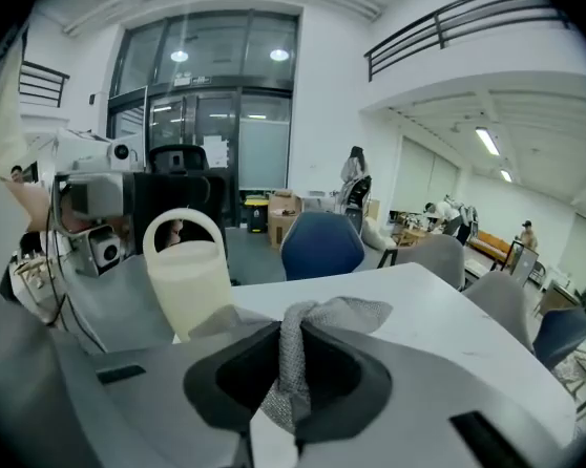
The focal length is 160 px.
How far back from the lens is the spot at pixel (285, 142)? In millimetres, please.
The depth is 2624 mm.

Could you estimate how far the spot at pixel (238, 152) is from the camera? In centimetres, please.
Its depth is about 249.1 cm.

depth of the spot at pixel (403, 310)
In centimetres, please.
Somewhere near 27.9 cm.

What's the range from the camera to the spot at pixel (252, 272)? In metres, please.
I'd estimate 1.784 m.

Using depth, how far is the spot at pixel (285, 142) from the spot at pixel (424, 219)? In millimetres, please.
That's roughly 3990 mm.

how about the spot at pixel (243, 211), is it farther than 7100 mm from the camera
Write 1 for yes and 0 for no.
0

